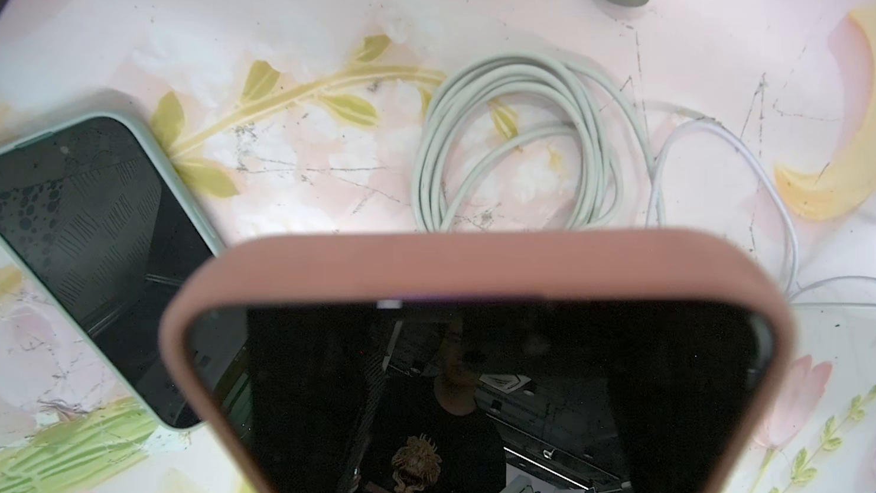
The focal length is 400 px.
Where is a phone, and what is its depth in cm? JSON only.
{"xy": [80, 195], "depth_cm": 17.8}
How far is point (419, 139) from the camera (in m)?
0.224
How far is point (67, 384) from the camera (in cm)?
20.7
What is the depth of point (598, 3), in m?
0.233
